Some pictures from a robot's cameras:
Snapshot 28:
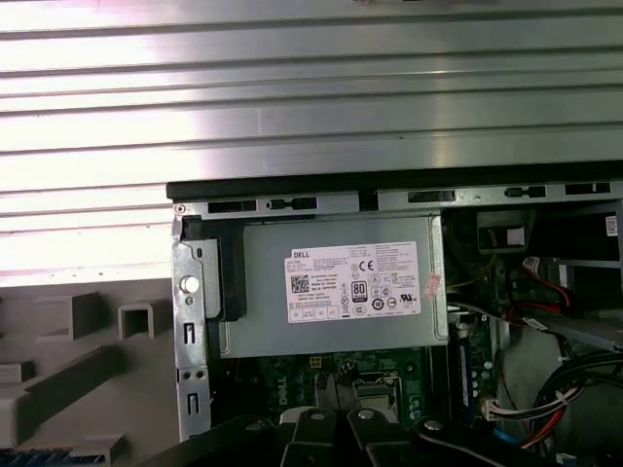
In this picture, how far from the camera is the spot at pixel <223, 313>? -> It's roughly 0.211 m from the lens.
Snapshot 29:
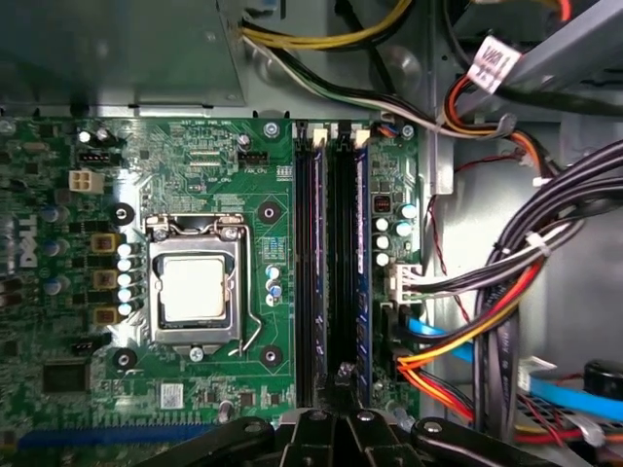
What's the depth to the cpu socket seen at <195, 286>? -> About 0.194 m from the camera.
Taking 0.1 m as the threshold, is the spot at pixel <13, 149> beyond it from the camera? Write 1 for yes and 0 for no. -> 1
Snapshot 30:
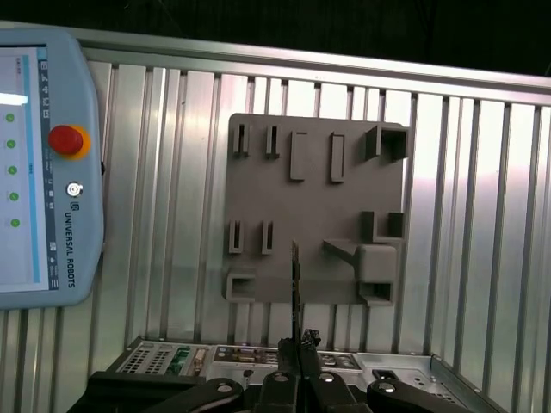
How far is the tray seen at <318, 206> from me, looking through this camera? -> Looks like 0.397 m.
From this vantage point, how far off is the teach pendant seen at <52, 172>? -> The teach pendant seen at <52, 172> sits about 0.354 m away.
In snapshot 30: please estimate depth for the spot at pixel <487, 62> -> Roughly 1.246 m.
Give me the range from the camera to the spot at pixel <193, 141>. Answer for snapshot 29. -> Maybe 0.199 m.
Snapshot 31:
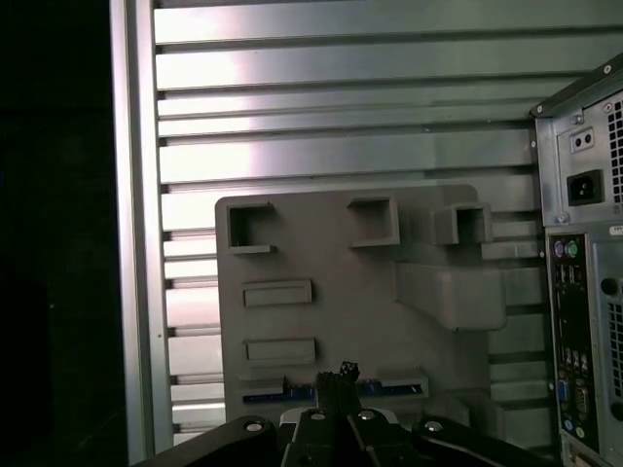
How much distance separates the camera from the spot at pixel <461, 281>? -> Around 0.177 m.
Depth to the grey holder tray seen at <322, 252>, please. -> Looks like 0.315 m.
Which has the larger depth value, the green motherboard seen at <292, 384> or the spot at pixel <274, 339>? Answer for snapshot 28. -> The green motherboard seen at <292, 384> is further.
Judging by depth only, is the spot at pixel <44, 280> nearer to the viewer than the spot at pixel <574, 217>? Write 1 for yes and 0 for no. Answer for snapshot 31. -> 0
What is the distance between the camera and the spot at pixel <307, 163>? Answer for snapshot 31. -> Approximately 0.324 m.
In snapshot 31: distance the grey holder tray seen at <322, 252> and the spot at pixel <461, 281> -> approx 0.151 m
